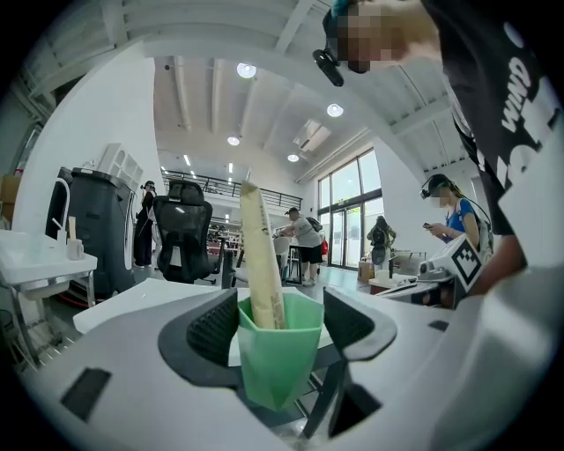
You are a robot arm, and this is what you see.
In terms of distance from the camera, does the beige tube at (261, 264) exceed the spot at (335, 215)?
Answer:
no
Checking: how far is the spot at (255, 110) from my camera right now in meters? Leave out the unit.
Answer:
4.11
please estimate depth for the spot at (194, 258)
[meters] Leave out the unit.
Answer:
0.93
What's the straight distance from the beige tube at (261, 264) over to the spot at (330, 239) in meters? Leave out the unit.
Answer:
5.76
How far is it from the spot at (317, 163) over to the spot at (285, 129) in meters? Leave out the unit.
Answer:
2.05
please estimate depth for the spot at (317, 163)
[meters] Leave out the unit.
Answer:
5.65
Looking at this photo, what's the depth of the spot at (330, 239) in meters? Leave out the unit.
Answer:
5.44
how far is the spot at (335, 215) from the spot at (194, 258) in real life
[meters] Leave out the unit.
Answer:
5.42
